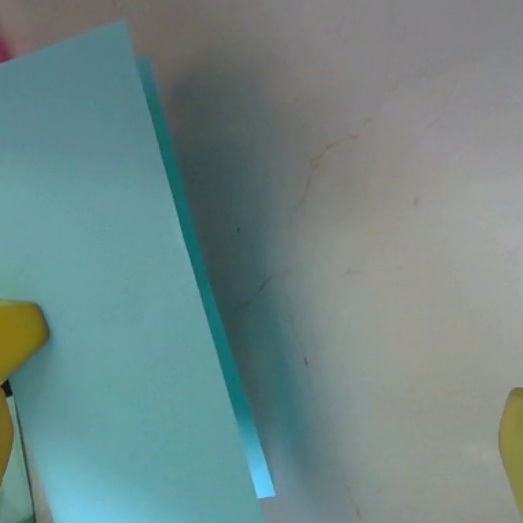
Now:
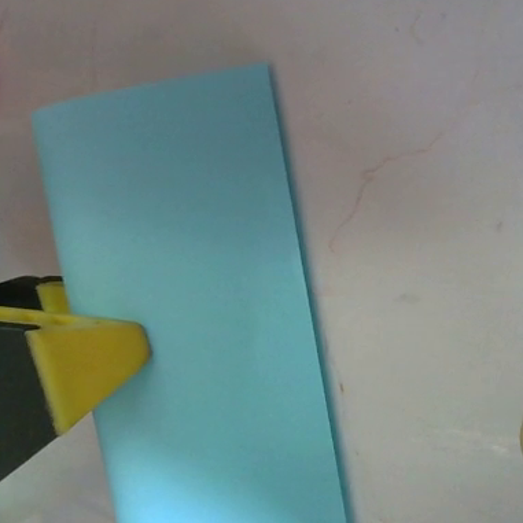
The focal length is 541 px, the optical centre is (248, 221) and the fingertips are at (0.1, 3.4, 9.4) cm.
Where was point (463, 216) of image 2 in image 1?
[388, 193]
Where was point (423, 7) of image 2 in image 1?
[346, 11]
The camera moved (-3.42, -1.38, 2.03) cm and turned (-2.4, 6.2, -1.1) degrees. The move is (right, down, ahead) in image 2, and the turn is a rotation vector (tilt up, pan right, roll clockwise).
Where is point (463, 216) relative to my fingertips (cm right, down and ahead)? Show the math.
Match in image 1: (388, 193)
Lens distortion: small
Without the rotation = (388, 193) rotated by (2.4, -6.2, 1.1) degrees = (328, 173)
Parallax in x = 328 - 463 = -135 px
Pixels from centre = 328 - 248 = 80 px
Depth = (focal length * move right - pixels from centre * move ahead) / parallax = (541 * (-3.42) - 80 * 2.03) / (-135) = (-1850.22 - 162.4) / (-135) = -2012.62 / (-135) = 14.9 cm
Right of the camera = (x - centre x) * depth / focal length = (463 - 248) * 14.9 / 541 = 5.9 cm
Down from the camera = (y - centre y) * depth / focal length = (216 - 221) * 14.9 / 541 = -0.1 cm
Offset = (right, down, depth) - fingertips = (5.9, -0.1, 14.9) - (0.1, 3.4, 9.4) = (5.8, -3.5, 5.5) cm
Between the fingers? no
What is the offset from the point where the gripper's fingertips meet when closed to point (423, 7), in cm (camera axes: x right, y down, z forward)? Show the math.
Match in image 1: (346, 11)
Lens distortion: small
Without the rotation = (346, 11) rotated by (2.4, -6.2, 1.1) degrees = (292, -11)
Parallax in x = 292 - 423 = -131 px
Pixels from centre = 292 - 248 = 44 px
Depth = (focal length * move right - pixels from centre * move ahead) / parallax = (541 * (-3.42) - 44 * 2.03) / (-131) = (-1850.22 - 89.32) / (-131) = -1939.54 / (-131) = 14.8 cm
Right of the camera = (x - centre x) * depth / focal length = (423 - 248) * 14.8 / 541 = 4.8 cm
Down from the camera = (y - centre y) * depth / focal length = (7 - 221) * 14.8 / 541 = -5.9 cm
Offset = (right, down, depth) - fingertips = (4.8, -5.9, 14.8) - (0.1, 3.4, 9.4) = (4.7, -9.3, 5.4) cm
Between the fingers? no
